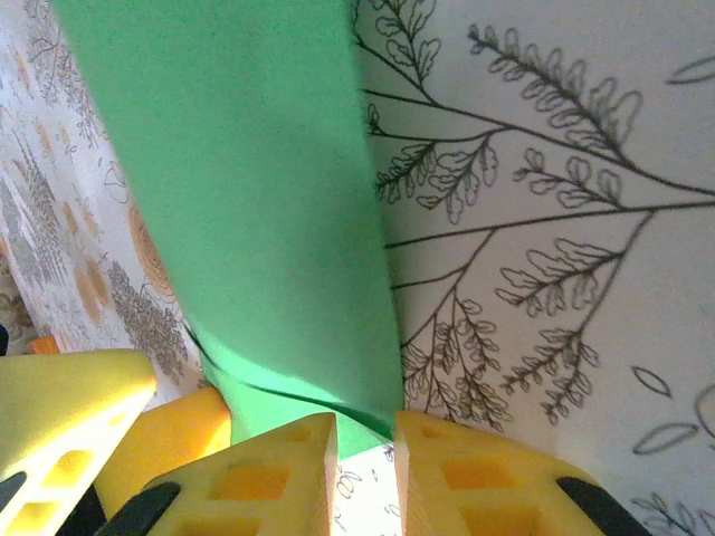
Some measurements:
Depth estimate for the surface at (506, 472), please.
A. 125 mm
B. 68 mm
B
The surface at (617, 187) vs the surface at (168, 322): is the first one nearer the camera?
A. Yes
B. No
A
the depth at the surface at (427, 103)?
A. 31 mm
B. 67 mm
B
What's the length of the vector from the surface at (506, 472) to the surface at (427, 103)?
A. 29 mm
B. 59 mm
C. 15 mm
B
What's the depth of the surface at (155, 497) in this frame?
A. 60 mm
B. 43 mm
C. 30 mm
A
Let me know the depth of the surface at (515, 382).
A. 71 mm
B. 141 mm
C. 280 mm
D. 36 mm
A
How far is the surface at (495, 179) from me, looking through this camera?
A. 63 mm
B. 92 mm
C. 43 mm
A
